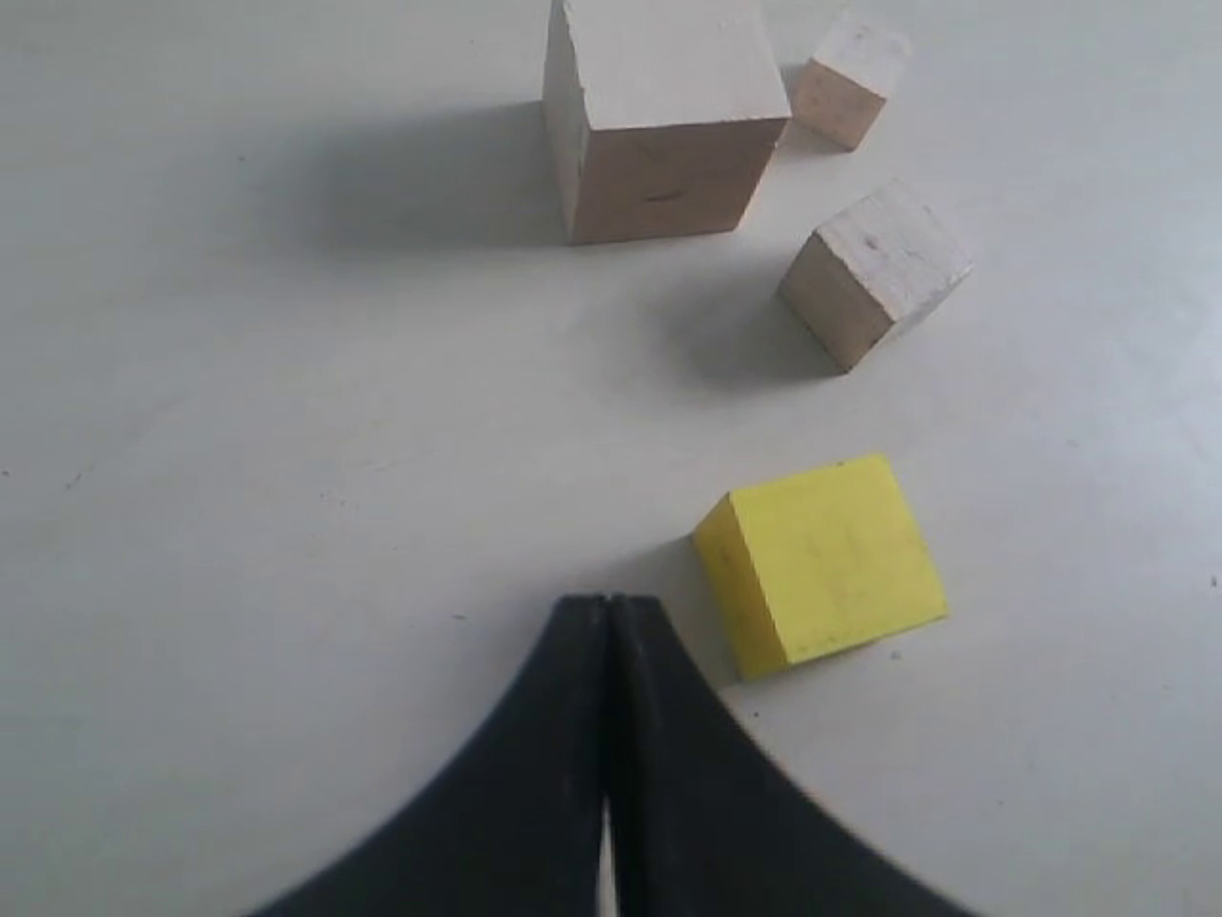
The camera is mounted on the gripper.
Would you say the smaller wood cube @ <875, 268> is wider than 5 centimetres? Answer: yes
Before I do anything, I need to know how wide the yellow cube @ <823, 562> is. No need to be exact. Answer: 8 centimetres
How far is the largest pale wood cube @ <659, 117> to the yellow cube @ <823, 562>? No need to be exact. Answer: 17 centimetres
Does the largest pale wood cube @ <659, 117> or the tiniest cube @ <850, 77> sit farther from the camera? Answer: the tiniest cube
